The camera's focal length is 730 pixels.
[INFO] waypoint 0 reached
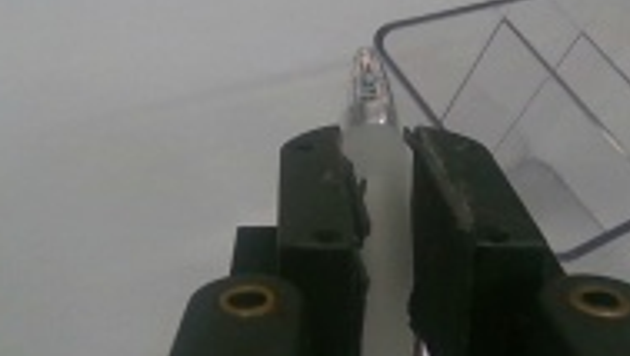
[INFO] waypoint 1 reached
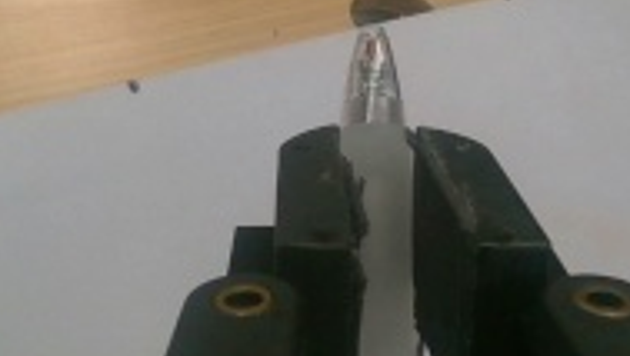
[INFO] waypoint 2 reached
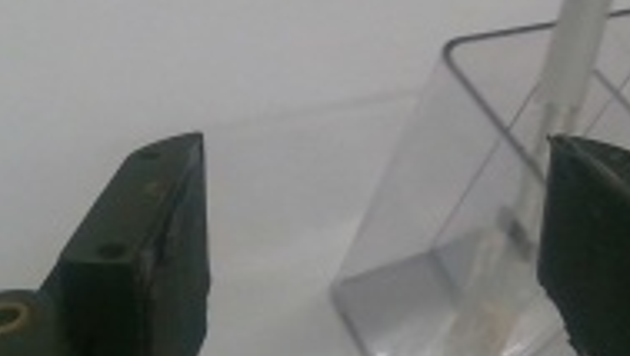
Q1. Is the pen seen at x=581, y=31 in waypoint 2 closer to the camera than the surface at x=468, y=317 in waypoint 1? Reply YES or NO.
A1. NO

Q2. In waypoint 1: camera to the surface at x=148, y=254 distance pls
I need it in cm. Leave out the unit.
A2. 24.9

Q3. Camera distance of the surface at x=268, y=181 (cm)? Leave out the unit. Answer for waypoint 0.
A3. 25.0

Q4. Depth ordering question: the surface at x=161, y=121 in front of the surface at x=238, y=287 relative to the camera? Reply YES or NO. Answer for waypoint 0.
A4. NO

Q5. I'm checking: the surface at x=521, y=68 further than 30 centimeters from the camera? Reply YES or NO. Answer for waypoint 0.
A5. NO

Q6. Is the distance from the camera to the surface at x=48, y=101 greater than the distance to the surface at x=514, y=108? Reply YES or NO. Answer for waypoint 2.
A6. YES

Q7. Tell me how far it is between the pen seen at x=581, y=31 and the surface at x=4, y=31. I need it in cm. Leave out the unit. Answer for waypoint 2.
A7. 20.7

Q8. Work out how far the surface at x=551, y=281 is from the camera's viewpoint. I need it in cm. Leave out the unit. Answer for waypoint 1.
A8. 7.9

